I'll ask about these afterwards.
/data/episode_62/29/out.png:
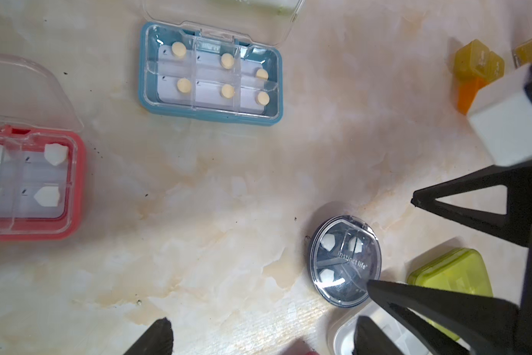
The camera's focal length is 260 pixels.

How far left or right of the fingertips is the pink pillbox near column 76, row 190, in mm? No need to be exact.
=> 118 to the left
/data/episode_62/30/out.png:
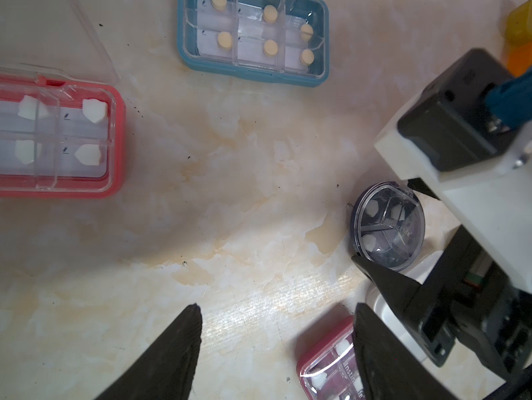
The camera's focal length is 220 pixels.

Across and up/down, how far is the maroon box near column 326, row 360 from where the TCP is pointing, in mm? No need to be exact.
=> 42 to the right, 101 down
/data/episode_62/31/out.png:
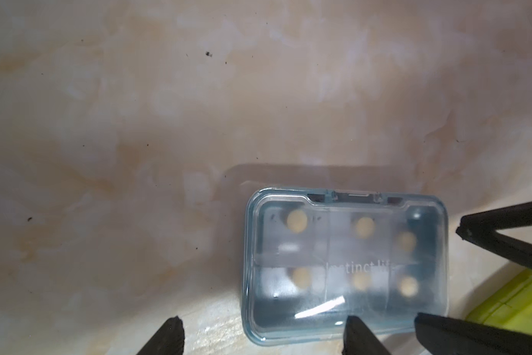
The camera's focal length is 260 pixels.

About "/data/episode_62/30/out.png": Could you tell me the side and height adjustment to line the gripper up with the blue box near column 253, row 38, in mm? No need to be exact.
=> 15 to the left, 112 up
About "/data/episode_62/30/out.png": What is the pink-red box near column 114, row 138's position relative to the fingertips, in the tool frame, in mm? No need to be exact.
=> 98 to the left, 55 up, 76 forward
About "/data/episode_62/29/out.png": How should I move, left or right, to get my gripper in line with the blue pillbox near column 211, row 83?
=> left
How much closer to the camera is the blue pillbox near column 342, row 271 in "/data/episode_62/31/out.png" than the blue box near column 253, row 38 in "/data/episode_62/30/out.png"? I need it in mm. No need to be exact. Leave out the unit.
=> 42
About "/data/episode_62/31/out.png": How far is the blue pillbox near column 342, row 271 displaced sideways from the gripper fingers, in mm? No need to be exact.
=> 45 to the right
